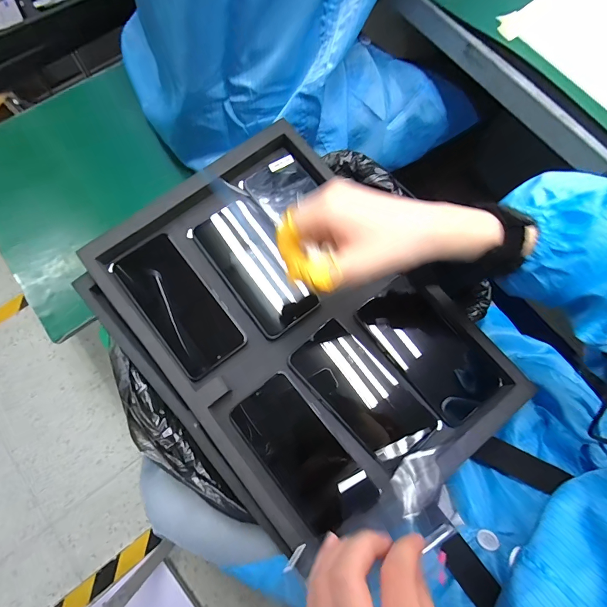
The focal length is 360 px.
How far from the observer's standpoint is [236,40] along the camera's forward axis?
402 mm

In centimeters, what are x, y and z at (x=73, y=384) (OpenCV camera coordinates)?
(-62.4, 22.0, 96.8)

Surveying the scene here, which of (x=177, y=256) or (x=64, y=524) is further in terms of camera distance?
(x=64, y=524)

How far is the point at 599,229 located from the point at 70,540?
1.21m

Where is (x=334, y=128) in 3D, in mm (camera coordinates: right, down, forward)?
(46, -262, 537)

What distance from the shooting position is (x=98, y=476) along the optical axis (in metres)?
0.92

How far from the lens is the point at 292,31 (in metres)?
0.42

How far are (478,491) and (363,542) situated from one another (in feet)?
0.88

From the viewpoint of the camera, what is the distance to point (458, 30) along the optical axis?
1.537 ft

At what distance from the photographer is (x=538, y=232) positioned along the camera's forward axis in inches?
10.08

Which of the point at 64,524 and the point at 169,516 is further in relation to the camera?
the point at 64,524

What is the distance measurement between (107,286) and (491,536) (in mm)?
474

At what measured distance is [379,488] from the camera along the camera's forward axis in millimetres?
367

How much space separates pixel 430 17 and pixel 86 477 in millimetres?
1193

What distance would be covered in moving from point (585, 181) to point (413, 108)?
1.195 feet

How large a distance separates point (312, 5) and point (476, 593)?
64.2 cm

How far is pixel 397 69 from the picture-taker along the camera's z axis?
0.56 meters

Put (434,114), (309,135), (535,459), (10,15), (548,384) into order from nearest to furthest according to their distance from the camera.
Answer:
1. (535,459)
2. (548,384)
3. (309,135)
4. (434,114)
5. (10,15)

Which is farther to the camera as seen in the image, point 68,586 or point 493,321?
point 68,586

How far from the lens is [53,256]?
22.30 inches

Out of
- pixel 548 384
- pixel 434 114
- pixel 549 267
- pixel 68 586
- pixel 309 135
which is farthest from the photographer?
pixel 68 586

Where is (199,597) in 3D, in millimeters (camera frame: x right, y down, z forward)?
(-251, 713, 867)

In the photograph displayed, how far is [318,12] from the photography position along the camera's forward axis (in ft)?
1.38
